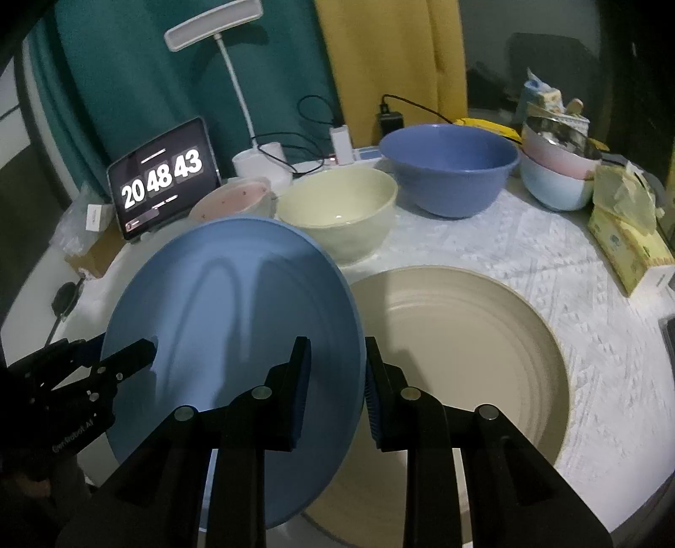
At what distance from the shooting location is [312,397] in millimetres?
115

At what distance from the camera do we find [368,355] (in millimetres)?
102

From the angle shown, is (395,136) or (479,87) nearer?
(395,136)

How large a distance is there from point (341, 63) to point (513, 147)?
0.936 feet

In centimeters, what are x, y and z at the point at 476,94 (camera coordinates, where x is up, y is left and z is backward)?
(48.3, -37.9, -49.4)

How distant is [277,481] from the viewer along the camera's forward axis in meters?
0.091

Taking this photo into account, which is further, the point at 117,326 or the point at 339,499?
the point at 117,326

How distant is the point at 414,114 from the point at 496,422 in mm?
458

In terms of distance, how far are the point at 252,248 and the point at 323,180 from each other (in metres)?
0.158

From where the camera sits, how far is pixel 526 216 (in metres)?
0.255

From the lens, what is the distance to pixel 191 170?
41.0 centimetres

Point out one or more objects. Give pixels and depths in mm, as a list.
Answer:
- white tablecloth (527, 236): 234 mm
- beige plate (477, 350): 170 mm

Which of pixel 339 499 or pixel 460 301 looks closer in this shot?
pixel 339 499

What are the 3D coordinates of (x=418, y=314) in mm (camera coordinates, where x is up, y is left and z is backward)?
(-32, -68, -203)

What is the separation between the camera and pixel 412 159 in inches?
12.12

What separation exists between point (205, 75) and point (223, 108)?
81 mm

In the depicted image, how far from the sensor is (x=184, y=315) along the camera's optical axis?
16.1 cm

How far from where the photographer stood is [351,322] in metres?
0.112
